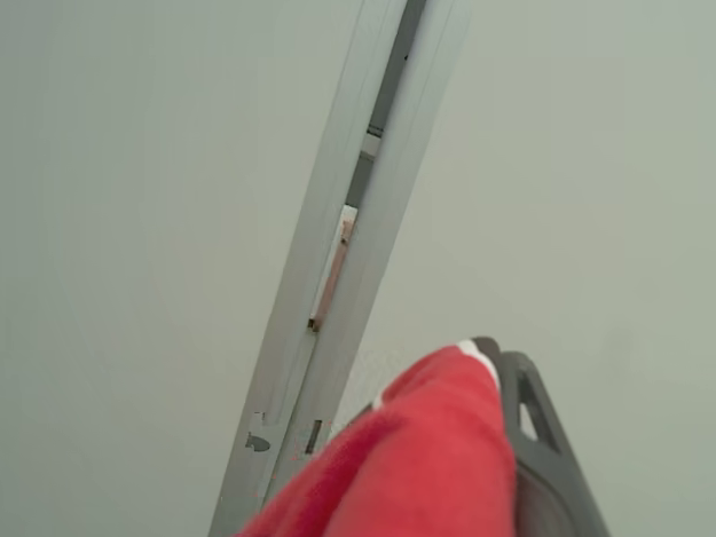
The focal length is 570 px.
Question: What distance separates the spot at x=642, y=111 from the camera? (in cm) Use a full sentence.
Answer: The spot at x=642, y=111 appears at a camera distance of 54.5cm.

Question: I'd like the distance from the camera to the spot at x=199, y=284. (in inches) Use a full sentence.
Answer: Seen from the camera, the spot at x=199, y=284 lies at a depth of 19.1in.

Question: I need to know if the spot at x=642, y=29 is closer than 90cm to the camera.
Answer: yes

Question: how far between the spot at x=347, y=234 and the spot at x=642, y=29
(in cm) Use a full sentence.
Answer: A string stretched from the spot at x=347, y=234 to the spot at x=642, y=29 would measure 35.1cm.

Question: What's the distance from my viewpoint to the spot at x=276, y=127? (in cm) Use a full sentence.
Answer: The z-distance from the camera to the spot at x=276, y=127 is 47.2cm.

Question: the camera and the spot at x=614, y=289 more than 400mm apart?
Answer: yes

